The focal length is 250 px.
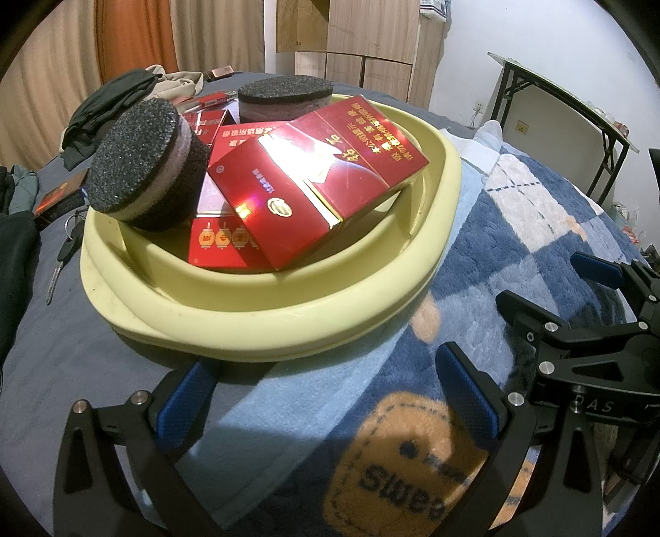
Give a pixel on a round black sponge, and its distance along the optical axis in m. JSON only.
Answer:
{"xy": [140, 169], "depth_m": 0.076}

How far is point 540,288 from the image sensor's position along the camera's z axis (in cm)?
12.0

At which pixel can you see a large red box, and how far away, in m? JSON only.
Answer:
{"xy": [314, 186], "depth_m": 0.091}

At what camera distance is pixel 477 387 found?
7.3 cm

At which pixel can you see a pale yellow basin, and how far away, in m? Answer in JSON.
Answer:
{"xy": [264, 326], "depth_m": 0.075}

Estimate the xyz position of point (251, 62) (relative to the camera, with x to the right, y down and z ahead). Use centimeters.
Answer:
(-52.5, -143.8, 126.0)

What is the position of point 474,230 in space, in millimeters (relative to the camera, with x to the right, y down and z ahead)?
(96, -27, 147)

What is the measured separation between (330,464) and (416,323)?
7.4 centimetres

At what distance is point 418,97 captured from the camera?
1327 millimetres

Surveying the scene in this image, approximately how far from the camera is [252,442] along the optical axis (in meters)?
0.081

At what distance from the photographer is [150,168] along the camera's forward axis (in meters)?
0.077

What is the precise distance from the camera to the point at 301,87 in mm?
121

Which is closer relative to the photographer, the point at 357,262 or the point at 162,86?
the point at 357,262

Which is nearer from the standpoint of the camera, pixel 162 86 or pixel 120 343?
pixel 120 343

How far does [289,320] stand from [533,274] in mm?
154

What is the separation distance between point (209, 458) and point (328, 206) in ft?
0.367

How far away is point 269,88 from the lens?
0.398 feet

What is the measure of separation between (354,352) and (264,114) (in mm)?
133

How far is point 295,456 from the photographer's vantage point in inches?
3.10

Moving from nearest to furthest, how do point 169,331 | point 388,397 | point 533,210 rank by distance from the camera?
point 169,331
point 388,397
point 533,210
